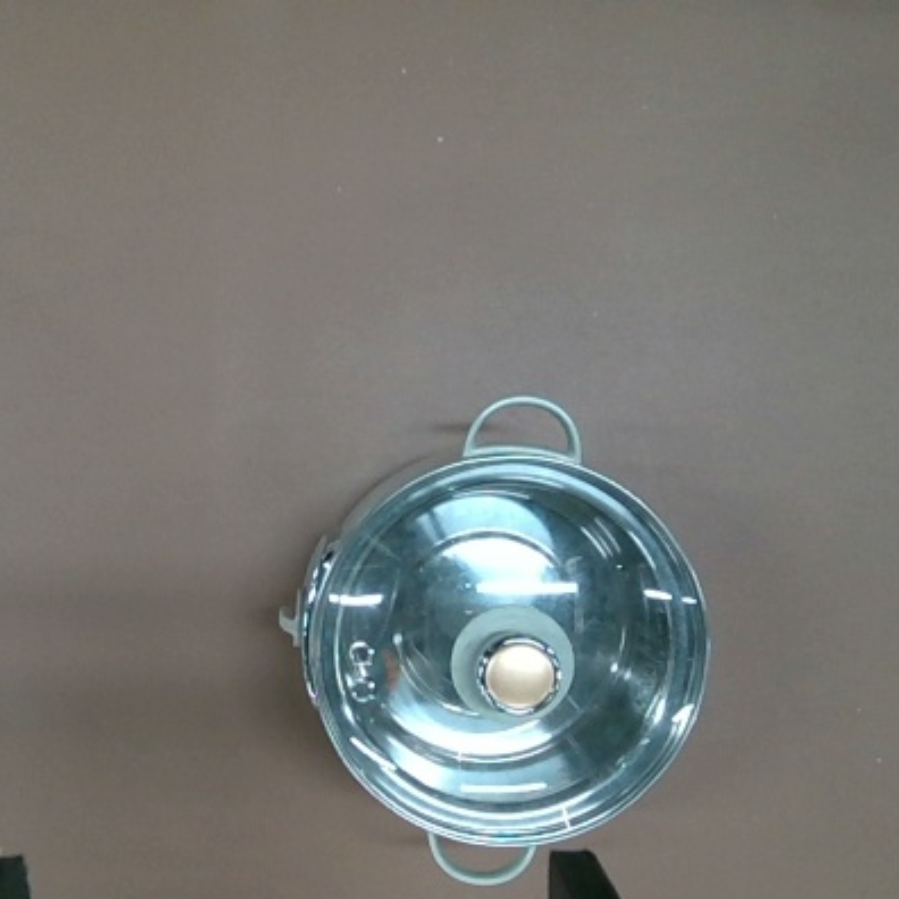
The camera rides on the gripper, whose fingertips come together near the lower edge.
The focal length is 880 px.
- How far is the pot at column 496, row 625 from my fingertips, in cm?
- 35.2 cm
